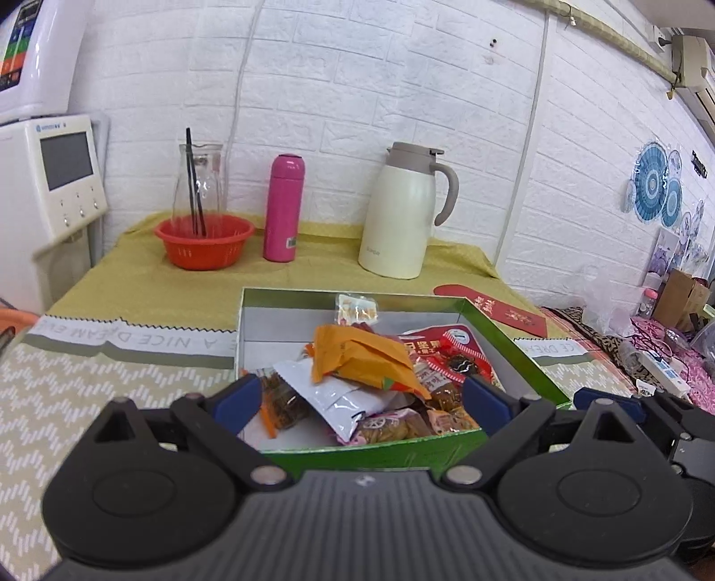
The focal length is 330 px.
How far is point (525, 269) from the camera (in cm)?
86.1
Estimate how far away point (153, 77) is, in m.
0.45
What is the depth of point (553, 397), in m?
0.27
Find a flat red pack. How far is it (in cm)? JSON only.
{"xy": [447, 349], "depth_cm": 33.0}
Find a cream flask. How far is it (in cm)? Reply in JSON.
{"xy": [402, 215], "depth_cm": 59.4}
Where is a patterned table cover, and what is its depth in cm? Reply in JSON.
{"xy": [90, 385], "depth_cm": 22.9}
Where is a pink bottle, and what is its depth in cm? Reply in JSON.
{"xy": [284, 208], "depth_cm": 56.6}
